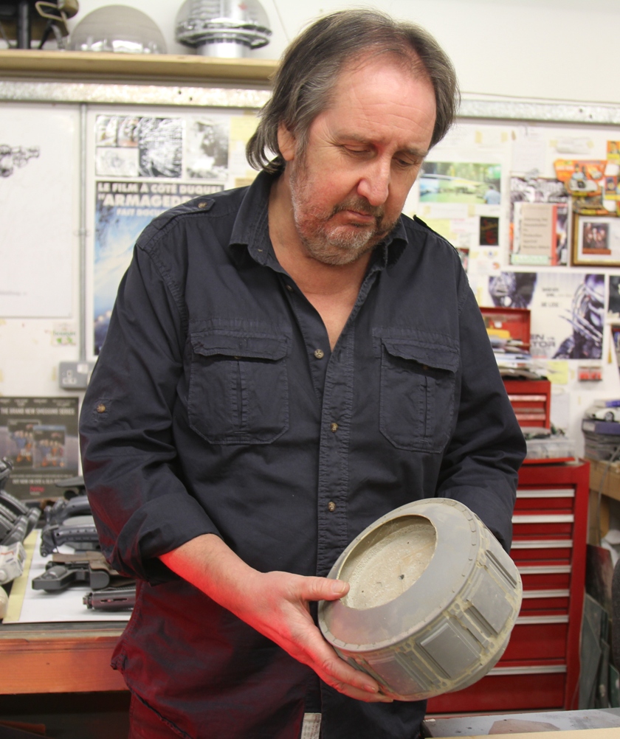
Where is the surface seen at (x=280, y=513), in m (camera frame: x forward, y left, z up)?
(1.07, 0.05, -0.22)

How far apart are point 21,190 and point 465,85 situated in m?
1.65

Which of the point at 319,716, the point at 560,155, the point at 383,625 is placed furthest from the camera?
the point at 560,155

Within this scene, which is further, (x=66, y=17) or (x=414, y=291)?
(x=66, y=17)

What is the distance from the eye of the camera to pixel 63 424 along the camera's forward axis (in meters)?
2.49

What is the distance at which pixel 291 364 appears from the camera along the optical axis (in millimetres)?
1111

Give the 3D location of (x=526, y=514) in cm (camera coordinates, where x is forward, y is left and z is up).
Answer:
(220, -69, -46)

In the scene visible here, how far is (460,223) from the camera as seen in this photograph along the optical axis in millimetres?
2639

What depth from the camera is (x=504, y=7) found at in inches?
101

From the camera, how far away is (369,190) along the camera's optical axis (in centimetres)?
104

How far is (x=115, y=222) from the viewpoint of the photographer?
2.47 meters

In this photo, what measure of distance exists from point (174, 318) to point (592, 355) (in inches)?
82.0

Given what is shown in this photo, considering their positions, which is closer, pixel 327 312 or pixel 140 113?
pixel 327 312

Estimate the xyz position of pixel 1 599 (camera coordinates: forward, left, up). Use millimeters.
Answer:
(1528, 680, -508)

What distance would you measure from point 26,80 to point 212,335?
179 cm

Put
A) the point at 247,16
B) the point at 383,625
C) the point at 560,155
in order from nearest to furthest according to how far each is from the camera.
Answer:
the point at 383,625 → the point at 247,16 → the point at 560,155

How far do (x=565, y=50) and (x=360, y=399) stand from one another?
215 cm

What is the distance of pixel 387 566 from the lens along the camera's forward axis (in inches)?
35.1

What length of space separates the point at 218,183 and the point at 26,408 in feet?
3.49

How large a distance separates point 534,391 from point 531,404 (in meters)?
0.05

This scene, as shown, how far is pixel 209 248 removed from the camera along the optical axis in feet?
3.77

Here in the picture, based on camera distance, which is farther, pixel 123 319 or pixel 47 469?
pixel 47 469

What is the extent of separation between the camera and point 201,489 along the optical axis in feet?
3.54
